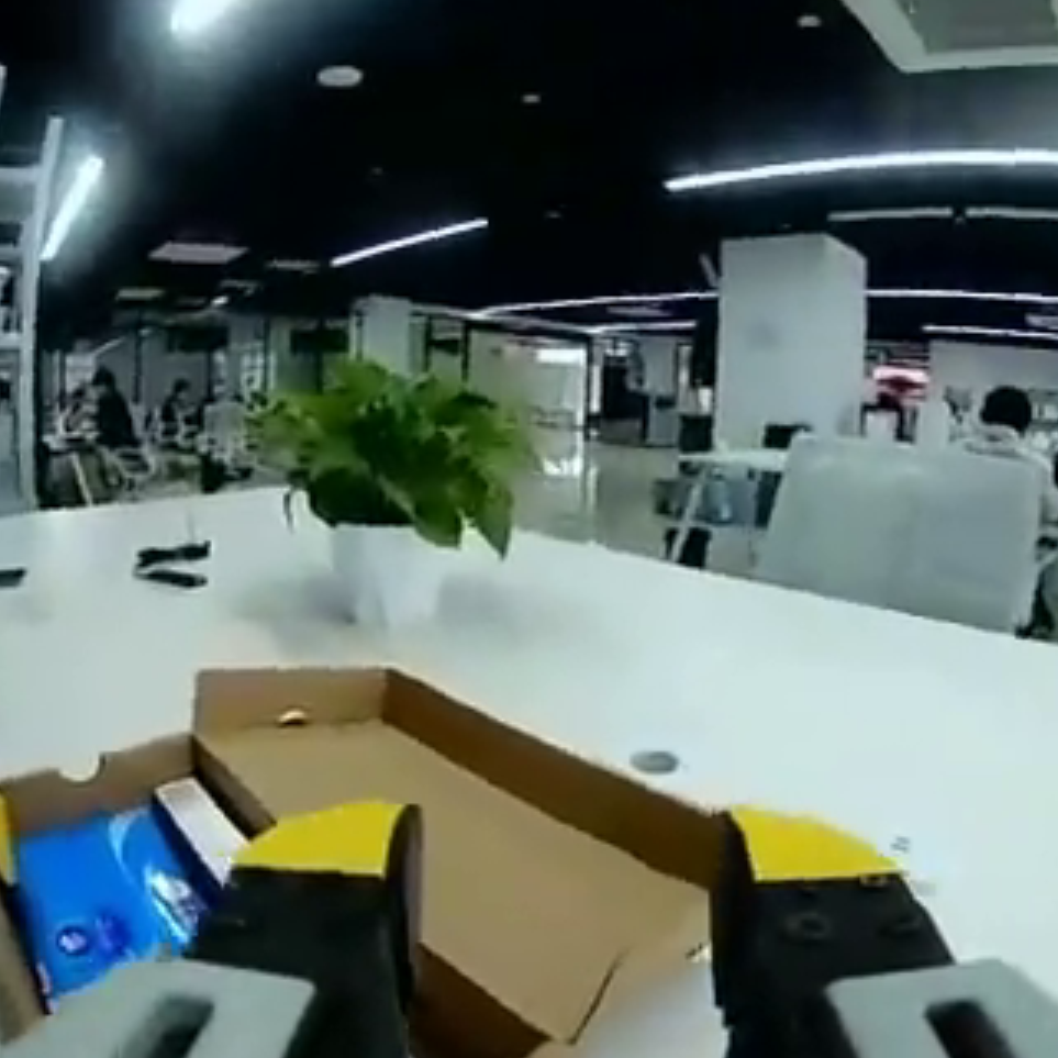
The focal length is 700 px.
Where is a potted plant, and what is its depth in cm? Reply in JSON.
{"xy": [403, 463], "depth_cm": 80.8}
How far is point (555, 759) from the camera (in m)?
0.387
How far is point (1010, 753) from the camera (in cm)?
51.0
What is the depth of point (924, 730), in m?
0.578
